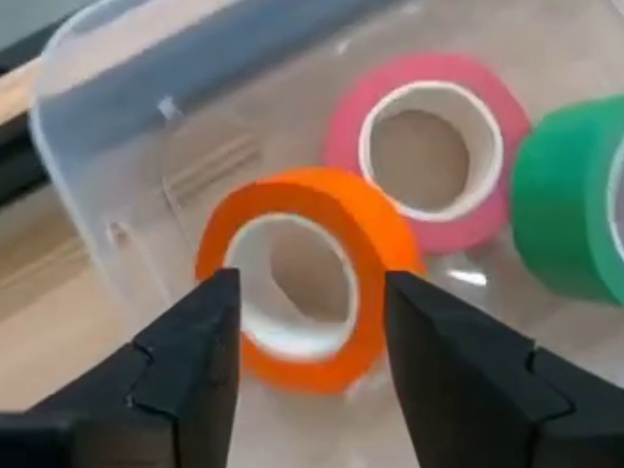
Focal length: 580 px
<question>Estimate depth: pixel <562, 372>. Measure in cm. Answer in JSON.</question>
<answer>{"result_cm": 7.2}</answer>
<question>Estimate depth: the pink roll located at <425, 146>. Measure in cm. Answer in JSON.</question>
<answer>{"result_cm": 19.1}</answer>
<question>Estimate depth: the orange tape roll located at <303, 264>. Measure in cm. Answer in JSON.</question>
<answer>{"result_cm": 18.4}</answer>
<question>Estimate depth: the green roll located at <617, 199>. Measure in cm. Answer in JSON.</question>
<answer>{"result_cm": 16.7}</answer>
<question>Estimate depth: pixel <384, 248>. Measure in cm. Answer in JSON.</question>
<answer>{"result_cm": 15.2}</answer>
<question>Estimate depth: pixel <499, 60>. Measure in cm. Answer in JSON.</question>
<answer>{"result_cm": 20.8}</answer>
